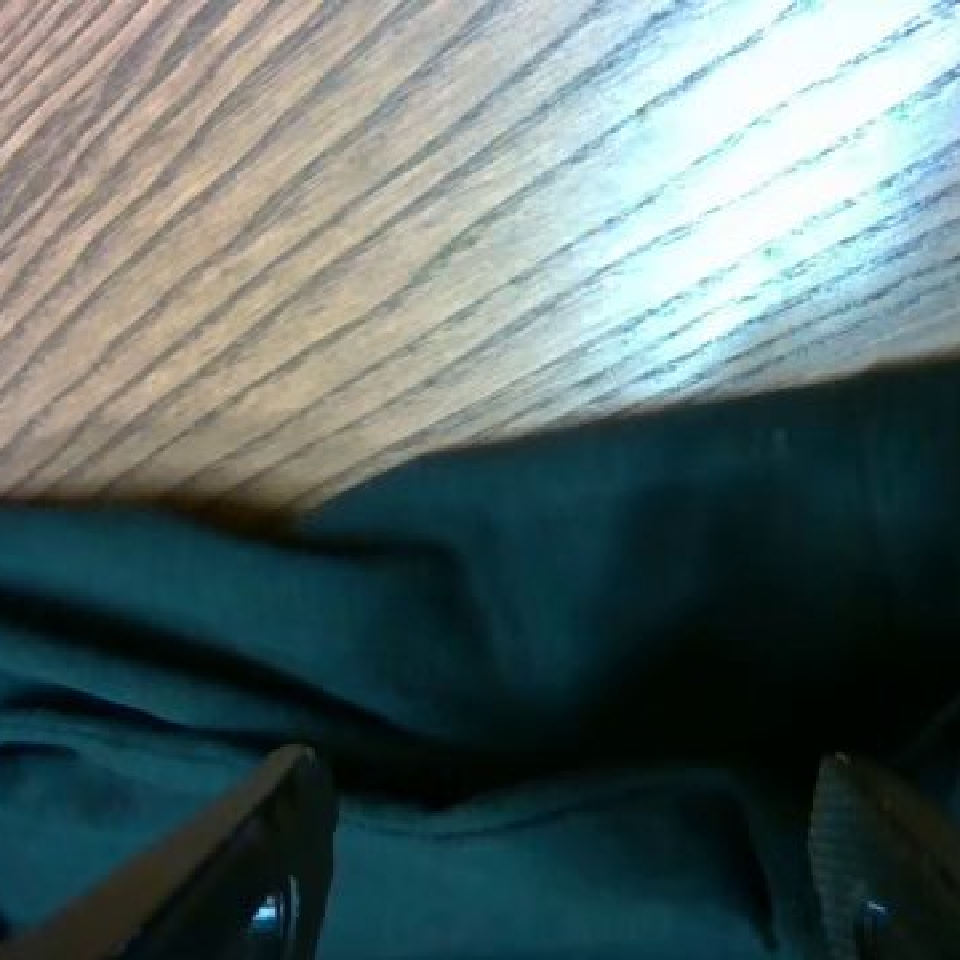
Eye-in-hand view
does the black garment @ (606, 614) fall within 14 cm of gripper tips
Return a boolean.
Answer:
true
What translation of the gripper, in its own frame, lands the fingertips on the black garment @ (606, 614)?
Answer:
right 0.7 cm, then down 2.8 cm, then forward 7.8 cm
